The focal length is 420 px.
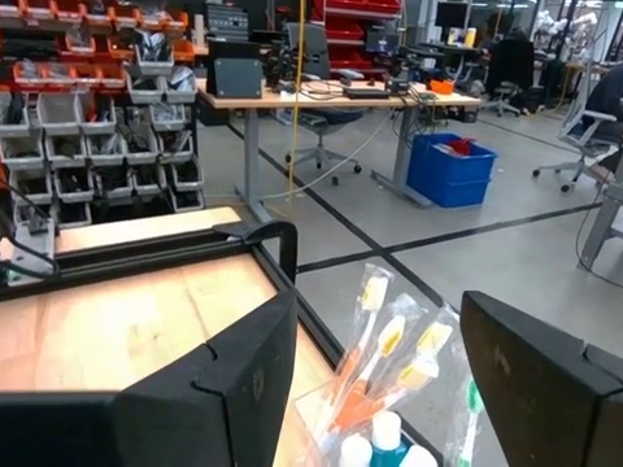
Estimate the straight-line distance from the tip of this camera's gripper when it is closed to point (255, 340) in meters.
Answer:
0.043

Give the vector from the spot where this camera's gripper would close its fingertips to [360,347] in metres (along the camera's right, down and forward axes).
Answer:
(0.024, 0.078, 0.247)

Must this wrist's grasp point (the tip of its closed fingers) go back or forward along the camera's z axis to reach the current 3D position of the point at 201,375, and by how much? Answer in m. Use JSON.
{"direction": "back", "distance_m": 0.045}

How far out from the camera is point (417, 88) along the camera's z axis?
2845mm

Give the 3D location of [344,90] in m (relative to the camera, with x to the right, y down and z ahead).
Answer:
(0.212, -0.902, 2.630)

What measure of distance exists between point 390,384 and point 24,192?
7.206 feet

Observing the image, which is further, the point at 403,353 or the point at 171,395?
the point at 403,353

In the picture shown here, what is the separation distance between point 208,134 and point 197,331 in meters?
3.957

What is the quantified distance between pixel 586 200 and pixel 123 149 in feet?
11.222

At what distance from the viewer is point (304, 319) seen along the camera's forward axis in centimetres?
55.5

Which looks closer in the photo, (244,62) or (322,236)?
(244,62)

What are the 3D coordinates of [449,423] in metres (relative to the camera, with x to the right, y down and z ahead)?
(0.104, 0.143, 0.306)

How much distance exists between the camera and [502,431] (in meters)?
0.081

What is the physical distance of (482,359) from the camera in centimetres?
9.1

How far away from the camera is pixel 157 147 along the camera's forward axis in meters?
2.158

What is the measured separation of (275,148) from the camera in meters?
3.859

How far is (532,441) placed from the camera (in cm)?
7.2

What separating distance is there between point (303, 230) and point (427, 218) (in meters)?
0.887

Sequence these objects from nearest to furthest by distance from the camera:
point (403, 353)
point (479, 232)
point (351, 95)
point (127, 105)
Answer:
point (403, 353)
point (127, 105)
point (351, 95)
point (479, 232)

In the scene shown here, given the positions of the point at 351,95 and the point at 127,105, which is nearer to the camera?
the point at 127,105

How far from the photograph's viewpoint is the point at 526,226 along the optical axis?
282.8 cm

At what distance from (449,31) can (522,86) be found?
1.140m

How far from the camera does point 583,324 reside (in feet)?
6.297

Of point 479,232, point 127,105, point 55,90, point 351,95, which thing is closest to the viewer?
point 55,90

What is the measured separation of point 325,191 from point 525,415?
3.129m

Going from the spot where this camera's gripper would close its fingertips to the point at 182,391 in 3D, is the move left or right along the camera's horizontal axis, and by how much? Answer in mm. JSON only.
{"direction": "left", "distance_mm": 35}

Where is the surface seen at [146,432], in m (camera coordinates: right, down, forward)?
(-0.015, 0.019, 0.040)
